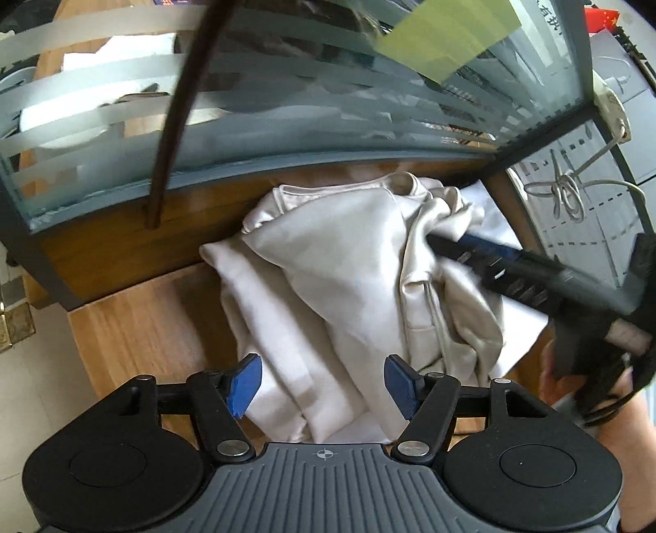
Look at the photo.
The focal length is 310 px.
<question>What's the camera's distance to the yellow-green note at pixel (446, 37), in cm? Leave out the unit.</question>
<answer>12.3</answer>
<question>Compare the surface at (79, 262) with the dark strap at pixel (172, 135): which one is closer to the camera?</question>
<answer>dark strap at pixel (172, 135)</answer>
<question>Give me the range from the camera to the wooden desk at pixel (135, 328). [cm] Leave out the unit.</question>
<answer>22.4</answer>
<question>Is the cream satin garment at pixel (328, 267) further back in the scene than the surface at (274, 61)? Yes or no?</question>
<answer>yes</answer>
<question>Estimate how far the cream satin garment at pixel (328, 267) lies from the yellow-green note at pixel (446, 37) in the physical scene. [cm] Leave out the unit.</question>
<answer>16.4</answer>
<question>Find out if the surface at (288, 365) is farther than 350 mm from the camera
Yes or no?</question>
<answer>no</answer>
